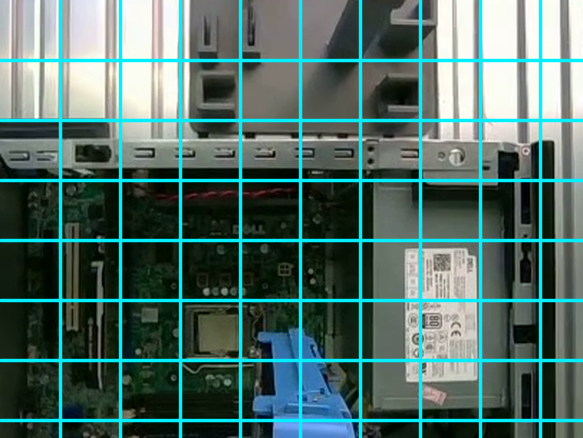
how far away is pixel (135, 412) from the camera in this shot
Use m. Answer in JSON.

{"result_m": 0.443}

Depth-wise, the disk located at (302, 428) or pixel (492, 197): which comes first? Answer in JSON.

{"result": "disk located at (302, 428)"}

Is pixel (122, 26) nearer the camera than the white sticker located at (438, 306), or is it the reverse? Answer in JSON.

{"result": "white sticker located at (438, 306)"}

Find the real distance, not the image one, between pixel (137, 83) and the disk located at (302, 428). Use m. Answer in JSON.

{"result_m": 0.408}

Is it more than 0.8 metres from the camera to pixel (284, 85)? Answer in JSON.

{"result": false}

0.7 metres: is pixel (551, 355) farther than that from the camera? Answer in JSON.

{"result": false}

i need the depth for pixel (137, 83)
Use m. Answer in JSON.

{"result_m": 0.481}

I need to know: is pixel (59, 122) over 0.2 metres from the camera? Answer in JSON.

{"result": true}

